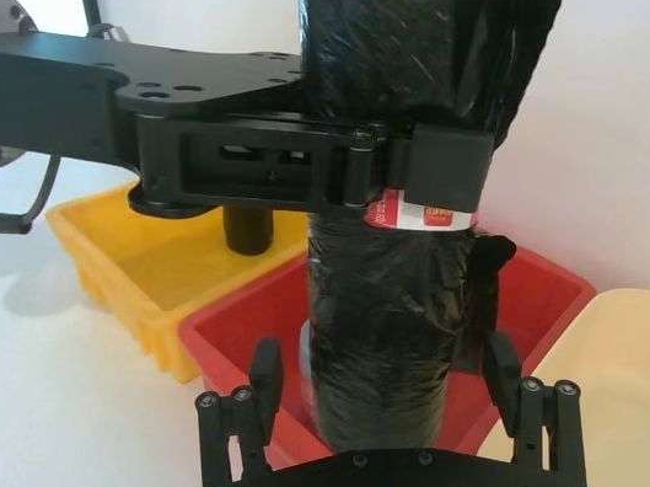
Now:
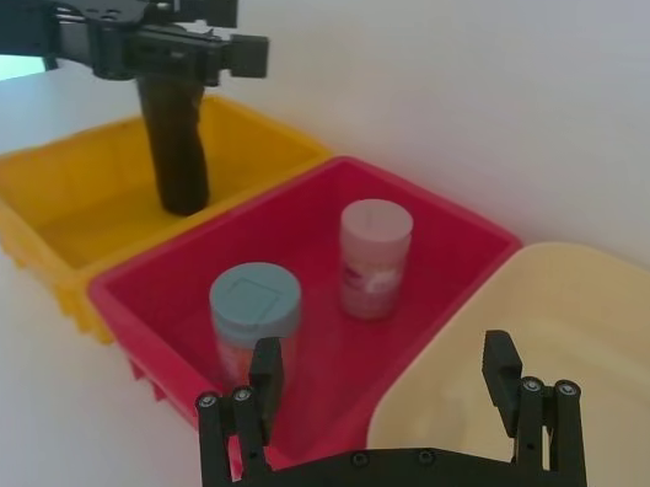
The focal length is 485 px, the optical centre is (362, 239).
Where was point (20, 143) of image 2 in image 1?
[95, 182]
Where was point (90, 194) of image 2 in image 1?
[162, 233]
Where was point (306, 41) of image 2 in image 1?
hidden
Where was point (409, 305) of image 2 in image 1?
hidden
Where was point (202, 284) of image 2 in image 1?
[276, 325]
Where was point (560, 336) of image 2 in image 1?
[637, 386]
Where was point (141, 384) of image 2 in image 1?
hidden
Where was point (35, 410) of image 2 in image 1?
[119, 447]
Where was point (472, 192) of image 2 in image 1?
[538, 236]
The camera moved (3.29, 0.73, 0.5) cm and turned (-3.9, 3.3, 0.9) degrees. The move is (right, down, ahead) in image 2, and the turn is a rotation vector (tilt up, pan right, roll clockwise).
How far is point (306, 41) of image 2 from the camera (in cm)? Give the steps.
Same point in image 1: hidden, so can't triangulate
Estimated depth ≈ 46.7 cm
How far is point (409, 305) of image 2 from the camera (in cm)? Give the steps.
Same point in image 1: hidden, so can't triangulate
Estimated depth ≈ 38.7 cm
